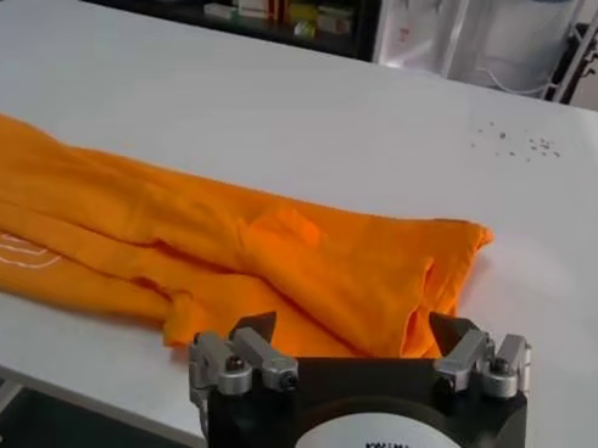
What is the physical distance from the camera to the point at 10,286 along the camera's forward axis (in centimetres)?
30.3

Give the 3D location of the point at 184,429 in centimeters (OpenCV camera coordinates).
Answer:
(-6.6, 11.9, 23.6)

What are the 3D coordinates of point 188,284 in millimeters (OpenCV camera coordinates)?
(-81, 45, 304)

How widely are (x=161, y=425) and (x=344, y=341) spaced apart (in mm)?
124

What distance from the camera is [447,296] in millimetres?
293

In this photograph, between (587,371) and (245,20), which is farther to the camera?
(245,20)

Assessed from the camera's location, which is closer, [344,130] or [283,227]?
[283,227]

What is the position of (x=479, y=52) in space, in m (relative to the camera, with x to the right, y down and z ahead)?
(0.796, -0.755, 1.689)

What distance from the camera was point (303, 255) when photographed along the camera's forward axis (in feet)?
1.070

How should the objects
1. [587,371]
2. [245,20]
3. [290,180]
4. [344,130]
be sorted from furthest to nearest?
[245,20] → [344,130] → [290,180] → [587,371]

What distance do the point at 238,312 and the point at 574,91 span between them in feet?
6.171

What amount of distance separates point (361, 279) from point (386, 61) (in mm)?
1441

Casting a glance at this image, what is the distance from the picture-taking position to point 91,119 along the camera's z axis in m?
0.478

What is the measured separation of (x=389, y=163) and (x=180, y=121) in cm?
25.0

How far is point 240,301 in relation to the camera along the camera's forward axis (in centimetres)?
29.6

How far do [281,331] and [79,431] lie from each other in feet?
3.015

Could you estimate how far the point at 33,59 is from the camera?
584 mm

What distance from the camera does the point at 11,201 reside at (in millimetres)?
357

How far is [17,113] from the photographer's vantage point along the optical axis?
47.8 centimetres

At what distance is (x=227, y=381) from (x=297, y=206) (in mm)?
231

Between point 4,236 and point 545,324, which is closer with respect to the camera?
point 545,324

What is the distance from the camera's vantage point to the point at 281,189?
400 mm

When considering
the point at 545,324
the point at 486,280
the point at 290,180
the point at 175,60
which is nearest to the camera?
the point at 545,324
